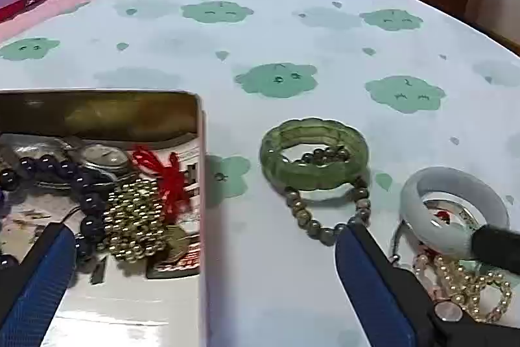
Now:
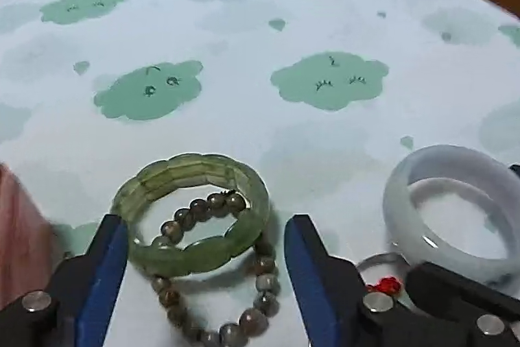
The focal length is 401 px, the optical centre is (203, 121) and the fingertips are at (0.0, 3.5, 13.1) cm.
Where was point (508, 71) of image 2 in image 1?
out of view
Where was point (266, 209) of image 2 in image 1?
[364, 161]
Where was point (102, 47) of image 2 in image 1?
[237, 44]
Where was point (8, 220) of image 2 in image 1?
[202, 135]
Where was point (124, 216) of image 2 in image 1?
[273, 148]
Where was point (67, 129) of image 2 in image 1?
[214, 94]
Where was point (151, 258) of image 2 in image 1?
[295, 172]
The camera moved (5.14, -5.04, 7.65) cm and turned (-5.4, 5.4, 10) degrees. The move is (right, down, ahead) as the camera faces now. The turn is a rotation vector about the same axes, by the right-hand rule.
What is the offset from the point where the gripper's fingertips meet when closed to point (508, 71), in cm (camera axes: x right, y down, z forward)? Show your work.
Match in image 1: out of view, so can't triangulate
Depth ≈ 20.4 cm
Right of the camera ≈ 19.9 cm
Down from the camera ≈ -3.3 cm
From the fingertips = (right, down, depth) - fingertips = (19.9, -3.3, 20.4) - (0.0, 3.5, 13.1) = (19.9, -6.8, 7.3) cm
Between the fingers? no
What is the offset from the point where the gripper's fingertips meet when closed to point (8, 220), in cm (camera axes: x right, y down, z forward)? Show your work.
Match in image 1: (202, 135)
Lens distortion: too large to triangulate
Depth ≈ 13.1 cm
Right of the camera ≈ -7.2 cm
Down from the camera ≈ 3.6 cm
From the fingertips = (right, down, depth) - fingertips = (-7.2, 3.6, 13.1) - (0.0, 3.5, 13.1) = (-7.2, 0.1, 0.0) cm
Between the fingers? no
